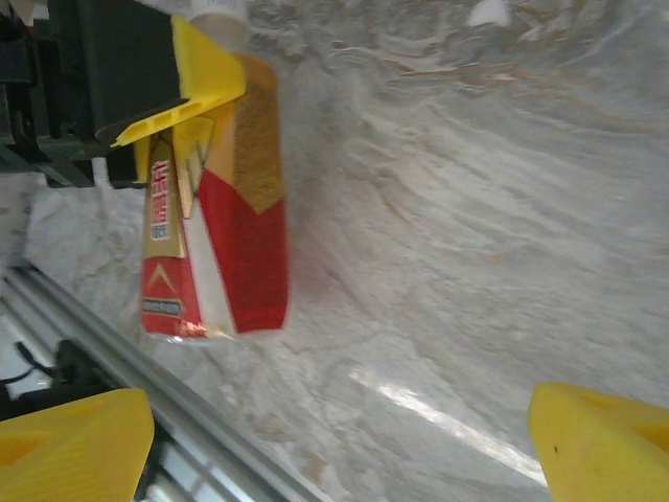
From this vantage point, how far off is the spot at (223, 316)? approximately 180 millimetres
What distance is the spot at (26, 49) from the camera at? approximately 150 millimetres
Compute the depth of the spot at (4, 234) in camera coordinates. approximately 558 millimetres
